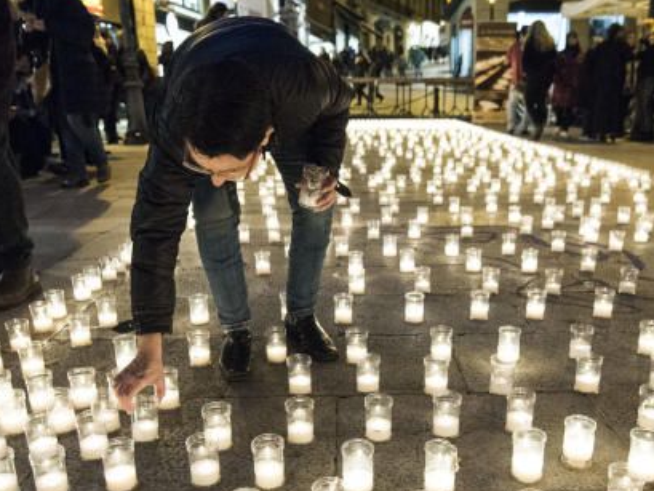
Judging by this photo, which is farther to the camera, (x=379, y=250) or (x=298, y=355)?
(x=379, y=250)

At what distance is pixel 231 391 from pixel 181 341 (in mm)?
788

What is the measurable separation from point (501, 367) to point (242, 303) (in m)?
1.33

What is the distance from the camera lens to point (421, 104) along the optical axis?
31176mm

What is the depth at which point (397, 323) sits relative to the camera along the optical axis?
171 inches

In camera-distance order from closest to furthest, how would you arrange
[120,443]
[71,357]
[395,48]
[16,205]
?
[120,443]
[71,357]
[16,205]
[395,48]

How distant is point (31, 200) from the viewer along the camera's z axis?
8766 millimetres

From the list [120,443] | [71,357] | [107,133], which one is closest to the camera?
[120,443]

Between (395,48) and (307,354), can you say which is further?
(395,48)

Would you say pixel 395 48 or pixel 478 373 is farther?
pixel 395 48

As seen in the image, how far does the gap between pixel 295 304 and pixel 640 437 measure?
6.12 feet

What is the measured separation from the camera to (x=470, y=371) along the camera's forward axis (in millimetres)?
3629

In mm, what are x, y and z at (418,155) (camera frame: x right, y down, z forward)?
(1647, -1570, 13040)

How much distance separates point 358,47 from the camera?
5619cm

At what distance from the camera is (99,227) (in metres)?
7.17

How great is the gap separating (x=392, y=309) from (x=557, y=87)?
14.2 m

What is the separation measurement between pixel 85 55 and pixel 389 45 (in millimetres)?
61401

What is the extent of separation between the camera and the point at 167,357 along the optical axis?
12.7ft

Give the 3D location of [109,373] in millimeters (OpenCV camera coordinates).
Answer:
(-1108, 662, 3731)

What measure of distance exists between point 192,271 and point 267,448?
318 centimetres

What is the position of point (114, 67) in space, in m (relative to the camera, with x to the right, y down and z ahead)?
(-3.99, -3.32, 14.15)

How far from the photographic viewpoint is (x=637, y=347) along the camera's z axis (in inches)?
152

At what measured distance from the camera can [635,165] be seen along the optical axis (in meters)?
11.4
